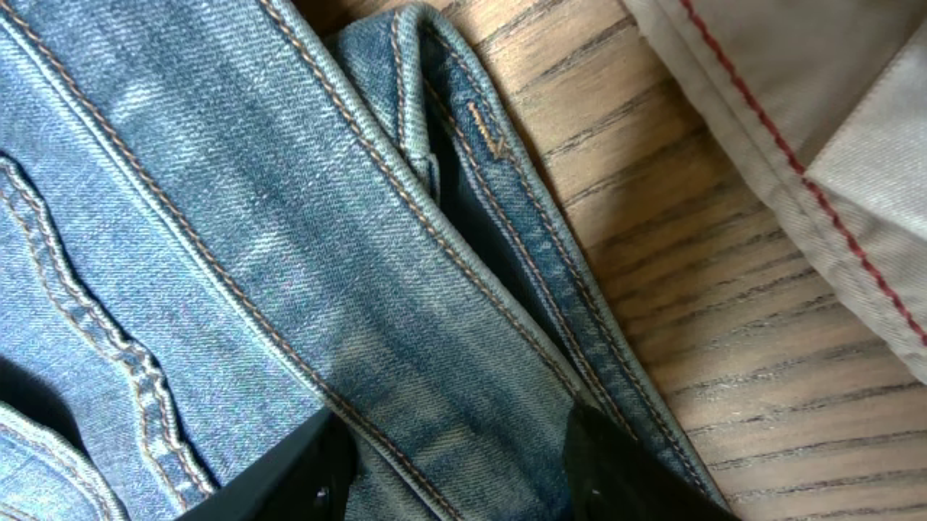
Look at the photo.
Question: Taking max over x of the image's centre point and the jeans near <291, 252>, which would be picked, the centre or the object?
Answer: the centre

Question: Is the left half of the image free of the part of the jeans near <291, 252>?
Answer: no

